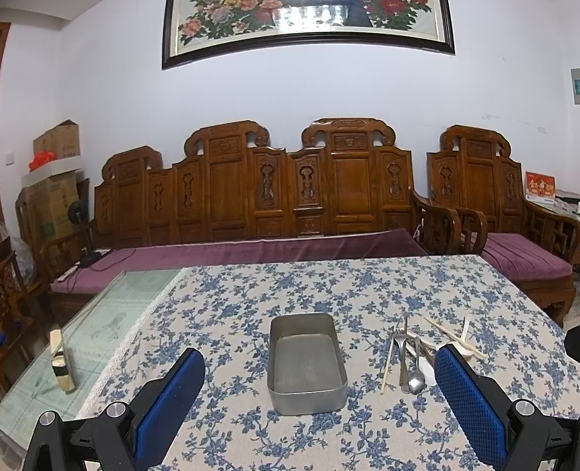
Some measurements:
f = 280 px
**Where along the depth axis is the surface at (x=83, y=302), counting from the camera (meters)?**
1.13 meters

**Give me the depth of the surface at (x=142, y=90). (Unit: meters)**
1.55 meters

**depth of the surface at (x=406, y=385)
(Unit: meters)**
0.40 meters

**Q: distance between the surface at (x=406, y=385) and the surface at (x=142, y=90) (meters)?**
2.08 meters

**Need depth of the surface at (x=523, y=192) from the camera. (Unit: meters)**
1.37 meters

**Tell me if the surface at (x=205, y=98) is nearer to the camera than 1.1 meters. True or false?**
false

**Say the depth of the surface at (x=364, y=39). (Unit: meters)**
1.35 meters

